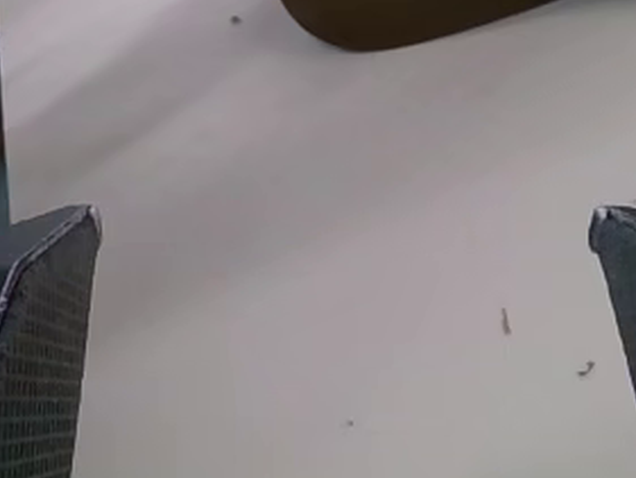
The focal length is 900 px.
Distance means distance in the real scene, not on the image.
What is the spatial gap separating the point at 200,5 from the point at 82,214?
0.477m

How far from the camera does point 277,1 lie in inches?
20.77

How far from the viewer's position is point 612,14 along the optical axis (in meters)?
0.438

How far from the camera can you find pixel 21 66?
56.0cm

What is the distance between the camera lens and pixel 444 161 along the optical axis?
39.4 centimetres

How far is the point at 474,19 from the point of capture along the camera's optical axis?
0.455 m

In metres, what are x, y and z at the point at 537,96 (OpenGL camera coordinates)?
(0.097, 0.064, -0.410)

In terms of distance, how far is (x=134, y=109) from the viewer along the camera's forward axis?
0.486 m

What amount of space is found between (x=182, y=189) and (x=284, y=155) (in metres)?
0.052

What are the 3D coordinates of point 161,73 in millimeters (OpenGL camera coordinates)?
(-90, 95, -504)

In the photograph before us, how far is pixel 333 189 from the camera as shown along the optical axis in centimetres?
40.0

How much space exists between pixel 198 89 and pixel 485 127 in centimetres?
16.4

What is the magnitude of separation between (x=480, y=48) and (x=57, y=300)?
39.2 centimetres

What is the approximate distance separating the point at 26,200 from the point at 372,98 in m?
0.186

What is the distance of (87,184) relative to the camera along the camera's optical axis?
450mm

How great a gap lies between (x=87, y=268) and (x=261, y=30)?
431 millimetres

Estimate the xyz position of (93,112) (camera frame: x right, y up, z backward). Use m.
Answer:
(-0.128, 0.072, -0.496)

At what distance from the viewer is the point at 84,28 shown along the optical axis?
0.567 m
